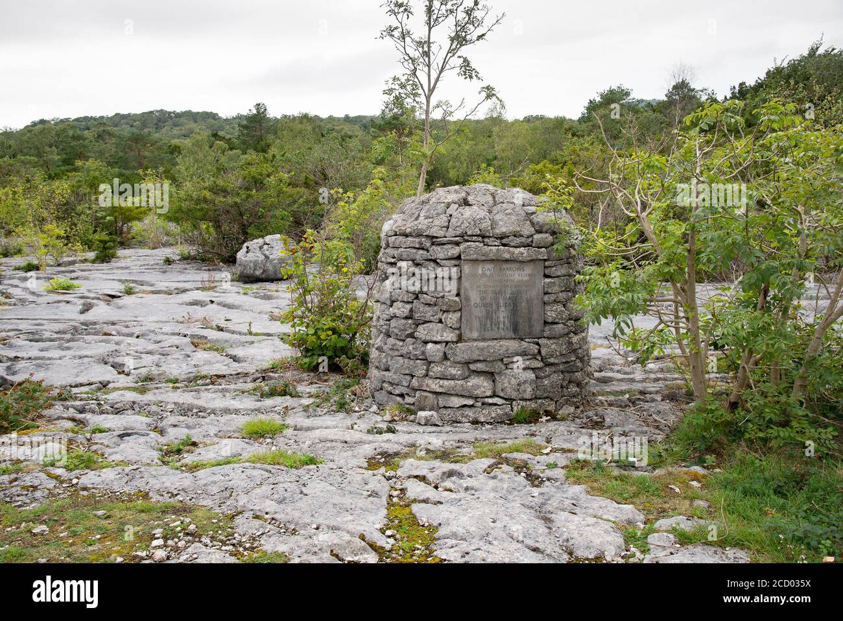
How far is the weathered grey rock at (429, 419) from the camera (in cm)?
666.0
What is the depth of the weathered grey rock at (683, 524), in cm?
419.9
